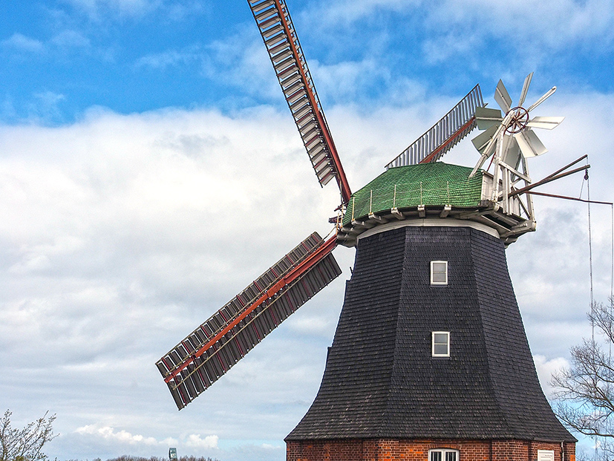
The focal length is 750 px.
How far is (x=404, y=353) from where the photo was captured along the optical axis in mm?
19001

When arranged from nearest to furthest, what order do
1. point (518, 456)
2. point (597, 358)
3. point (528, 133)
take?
point (518, 456), point (528, 133), point (597, 358)

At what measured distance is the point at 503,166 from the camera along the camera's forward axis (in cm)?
2044

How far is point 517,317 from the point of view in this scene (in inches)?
835

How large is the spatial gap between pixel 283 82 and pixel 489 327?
370 inches

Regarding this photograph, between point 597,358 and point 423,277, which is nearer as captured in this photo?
point 423,277

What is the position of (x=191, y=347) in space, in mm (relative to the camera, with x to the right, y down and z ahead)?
(-3265, 3308, 20980)

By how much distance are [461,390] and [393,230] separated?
486cm

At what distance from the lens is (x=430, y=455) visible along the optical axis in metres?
17.6

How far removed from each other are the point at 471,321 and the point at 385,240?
333cm

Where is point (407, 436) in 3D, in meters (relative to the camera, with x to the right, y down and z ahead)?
(2.35, 4.85, 17.56)

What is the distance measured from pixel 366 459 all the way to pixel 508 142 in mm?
9521

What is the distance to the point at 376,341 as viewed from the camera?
19.7 meters

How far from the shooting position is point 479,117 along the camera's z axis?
21.4m

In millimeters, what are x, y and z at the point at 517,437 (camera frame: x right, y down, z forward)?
(4885, 4826, 17517)

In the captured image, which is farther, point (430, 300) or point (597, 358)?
point (597, 358)

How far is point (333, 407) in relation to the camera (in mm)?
19304

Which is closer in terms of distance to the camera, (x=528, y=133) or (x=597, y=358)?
(x=528, y=133)

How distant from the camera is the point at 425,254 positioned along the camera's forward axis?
2033 centimetres

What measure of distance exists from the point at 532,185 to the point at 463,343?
4740mm

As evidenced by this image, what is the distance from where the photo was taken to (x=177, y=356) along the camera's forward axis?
68.5 ft

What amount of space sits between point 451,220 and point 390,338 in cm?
372

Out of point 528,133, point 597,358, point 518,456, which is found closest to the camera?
point 518,456
